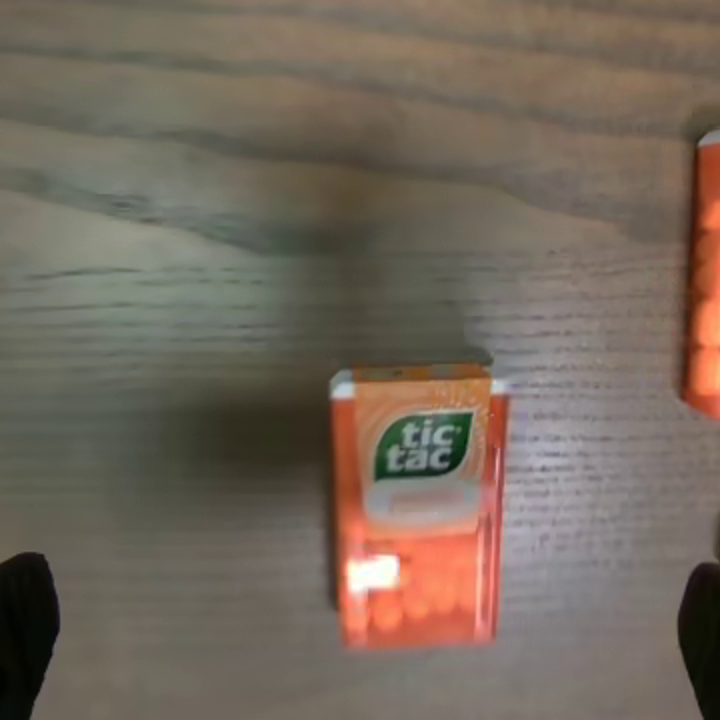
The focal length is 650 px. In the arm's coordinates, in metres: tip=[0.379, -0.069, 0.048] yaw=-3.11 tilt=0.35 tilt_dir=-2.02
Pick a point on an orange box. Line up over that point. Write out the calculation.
Orange box: at (415, 507)
Spot straight below the gripper: (334, 496)
Offset right in the image ≈ 0.018 m
Offset up in the image ≈ -0.003 m
Image right, in the arm's axes = (cos(yaw), sin(yaw)) = (cos(-3.11), sin(-3.11)) = (-1.000, -0.032)
Image up, in the arm's axes = (-sin(yaw), cos(yaw)) = (0.032, -1.000)
Move = offset right · image right + offset up · image up = 0.018 · (-1.000, -0.032) + (-0.003) · (0.032, -1.000) = (-0.018, 0.002) m
New position = tip + move = (0.379, -0.069) + (-0.018, 0.002) = (0.361, -0.067) m
Distance to move = √((-0.018)² + 0.002²) = 0.018 m
Lined up to begin with (within 0.02 m)? 0.018 < 0.02, so yes
